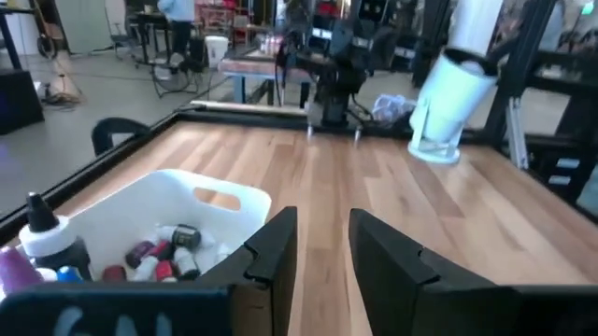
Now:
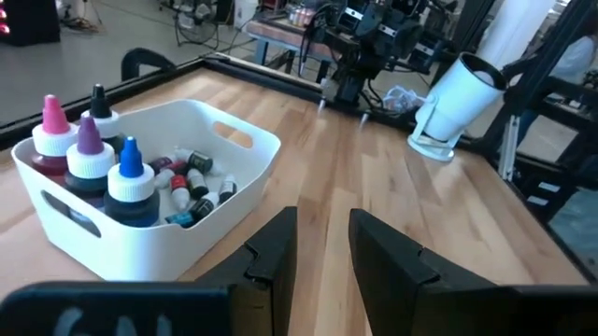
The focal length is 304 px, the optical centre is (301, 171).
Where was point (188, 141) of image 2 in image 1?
[170, 214]
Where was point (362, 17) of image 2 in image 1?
[331, 35]
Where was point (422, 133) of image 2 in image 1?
[422, 139]
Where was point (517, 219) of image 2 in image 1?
[550, 212]
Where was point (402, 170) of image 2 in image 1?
[410, 185]
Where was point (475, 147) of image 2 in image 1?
[479, 139]
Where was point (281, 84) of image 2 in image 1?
[263, 120]
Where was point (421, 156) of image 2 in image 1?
[426, 163]
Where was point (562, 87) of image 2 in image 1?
[551, 57]
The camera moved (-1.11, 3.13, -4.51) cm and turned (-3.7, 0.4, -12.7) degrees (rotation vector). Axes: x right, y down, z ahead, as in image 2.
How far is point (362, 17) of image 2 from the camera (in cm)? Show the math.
Match in image 1: (331, 35)
Lens distortion: small
With the camera's turn undone = (331, 35) rotated by (3.7, -0.4, 12.7) degrees = (362, 21)
Shift in y = 21 - 17 = 4 px, too small to triangulate
Estimated depth ≈ 52.3 cm
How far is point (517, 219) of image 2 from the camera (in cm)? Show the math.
Match in image 1: (550, 212)
Lens distortion: small
With the camera's turn undone = (550, 212) rotated by (3.7, -0.4, 12.7) degrees = (531, 245)
Shift in y = 245 - 219 = 26 px
Pixels from centre = 245 - 171 = 74 px
Depth = (focal length × move down - pixels from centre × move ahead) / shift = (304 × 3.13 - 74 × (-4.51)) / 26 = (951.52 - (-333.74)) / 26 = 1285.26 / 26 = 49.4 cm
